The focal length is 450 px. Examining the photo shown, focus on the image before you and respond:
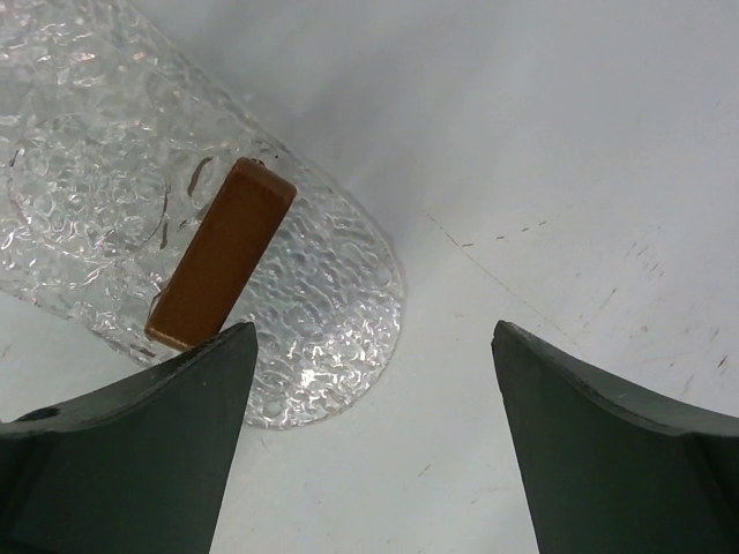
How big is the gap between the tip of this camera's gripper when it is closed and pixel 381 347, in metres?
0.083

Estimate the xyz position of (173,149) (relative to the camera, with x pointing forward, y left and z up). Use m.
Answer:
(0.190, 0.085, 0.055)

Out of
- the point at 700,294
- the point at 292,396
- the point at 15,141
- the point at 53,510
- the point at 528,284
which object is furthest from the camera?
the point at 700,294

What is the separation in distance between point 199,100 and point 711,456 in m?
0.203

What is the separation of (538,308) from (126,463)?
0.723 feet

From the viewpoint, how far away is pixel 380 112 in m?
0.211

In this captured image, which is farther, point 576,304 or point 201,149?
point 576,304

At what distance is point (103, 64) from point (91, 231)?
0.067 meters

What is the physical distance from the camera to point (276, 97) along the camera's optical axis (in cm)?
19.9

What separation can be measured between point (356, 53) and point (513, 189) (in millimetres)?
103

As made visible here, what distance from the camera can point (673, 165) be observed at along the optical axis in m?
0.256

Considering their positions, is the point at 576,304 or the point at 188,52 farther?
the point at 576,304

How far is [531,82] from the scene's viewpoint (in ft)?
0.744

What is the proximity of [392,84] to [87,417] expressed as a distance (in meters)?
0.186

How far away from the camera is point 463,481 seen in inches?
10.08

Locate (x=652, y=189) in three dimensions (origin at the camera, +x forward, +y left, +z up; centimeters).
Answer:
(25.5, -15.9, 5.2)

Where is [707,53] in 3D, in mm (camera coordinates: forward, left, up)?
(249, -185, 126)

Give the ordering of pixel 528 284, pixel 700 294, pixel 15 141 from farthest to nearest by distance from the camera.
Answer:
1. pixel 700 294
2. pixel 528 284
3. pixel 15 141

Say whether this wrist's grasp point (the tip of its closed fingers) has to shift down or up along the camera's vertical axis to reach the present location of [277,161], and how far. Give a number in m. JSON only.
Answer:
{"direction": "up", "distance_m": 0.070}

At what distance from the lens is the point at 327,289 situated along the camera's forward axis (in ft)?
0.716

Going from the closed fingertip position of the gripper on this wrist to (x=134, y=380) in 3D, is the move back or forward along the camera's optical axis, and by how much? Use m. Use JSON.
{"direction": "back", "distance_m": 0.055}

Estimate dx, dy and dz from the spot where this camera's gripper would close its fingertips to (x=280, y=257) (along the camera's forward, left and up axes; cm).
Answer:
(6.1, 4.3, 2.7)

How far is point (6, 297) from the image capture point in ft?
0.606

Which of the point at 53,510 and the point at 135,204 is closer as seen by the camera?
the point at 53,510

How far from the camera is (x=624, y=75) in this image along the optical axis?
9.41 inches

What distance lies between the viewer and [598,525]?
0.081 m

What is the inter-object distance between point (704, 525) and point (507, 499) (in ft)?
0.761
